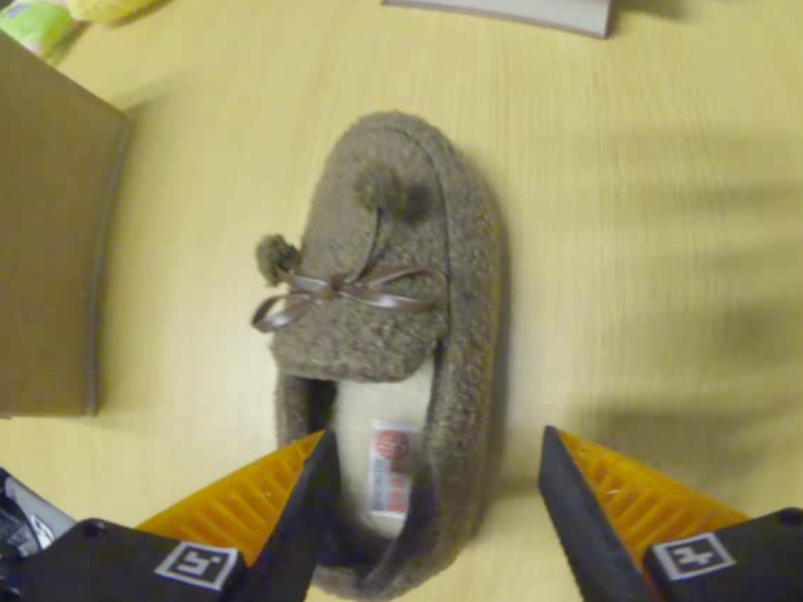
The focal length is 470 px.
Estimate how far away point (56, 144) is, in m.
0.238
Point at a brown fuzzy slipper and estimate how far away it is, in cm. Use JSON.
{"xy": [384, 313], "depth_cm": 15.5}
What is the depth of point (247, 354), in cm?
24.2
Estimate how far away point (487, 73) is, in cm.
26.9
